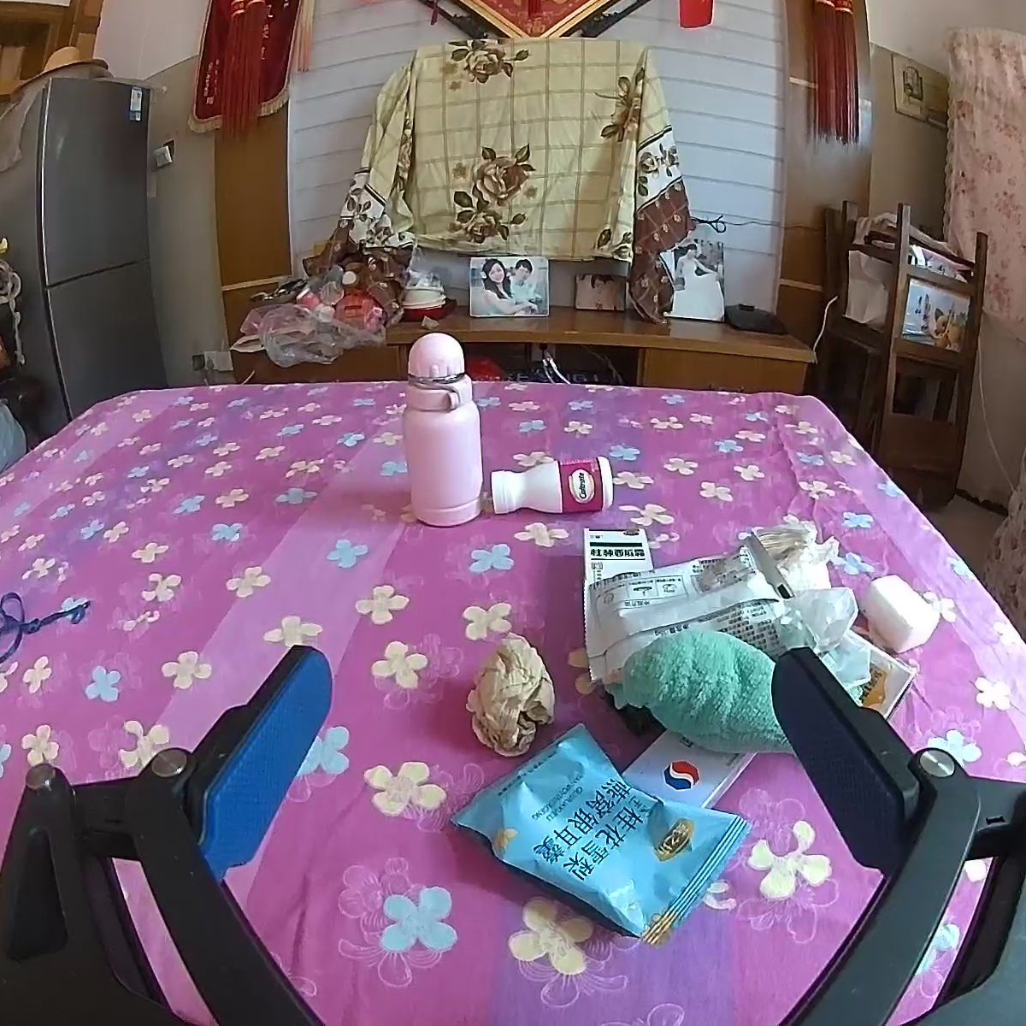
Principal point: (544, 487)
Determine the vector, in centimetres, from the camera's origin to the pink flask, with components along x right, y down, z forward.
=> (-8.7, -7.0, 42.6)
Tell me the x, y and z of the blue snack packet as seen from the camera, in centimetres, with x right, y down, z forward.
=> (4.3, 16.3, 19.8)
